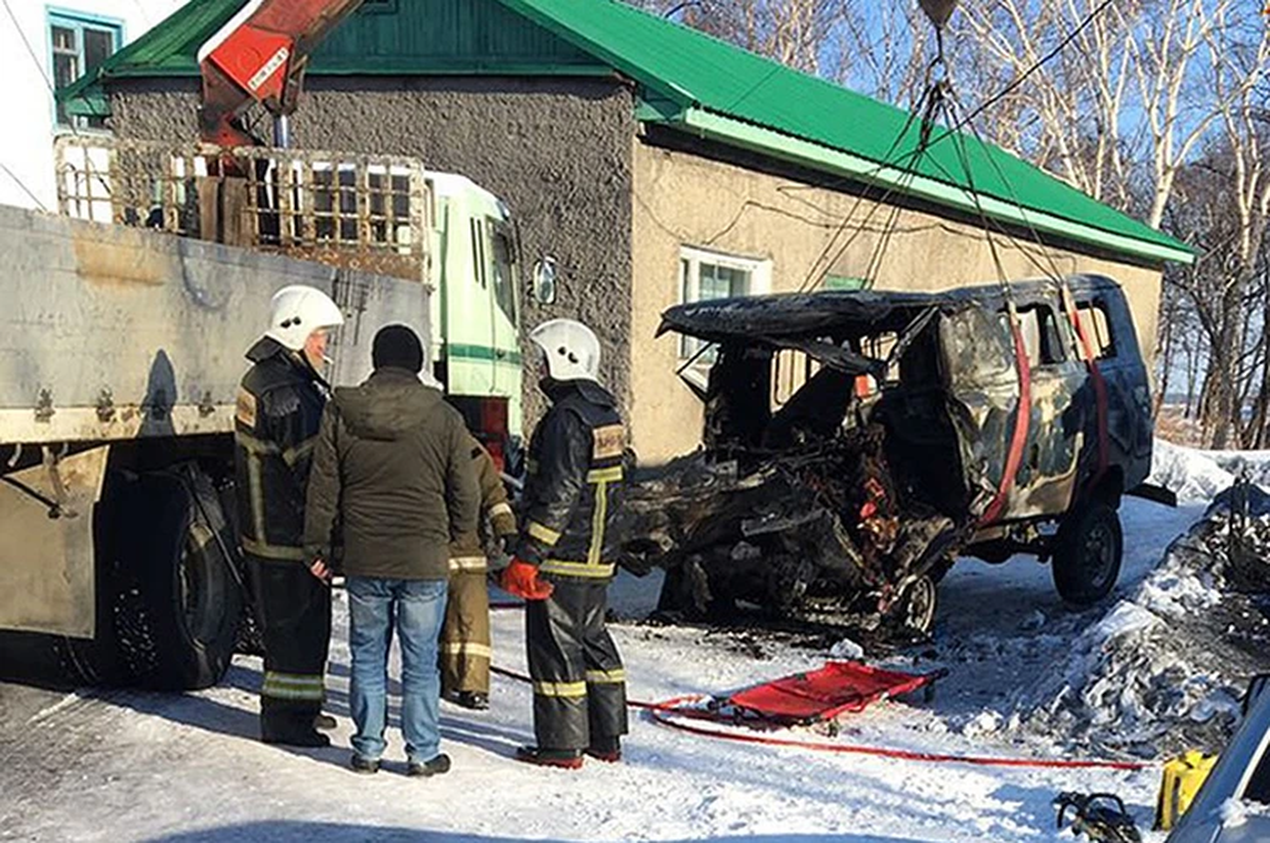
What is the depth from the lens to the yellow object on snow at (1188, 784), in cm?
445.7
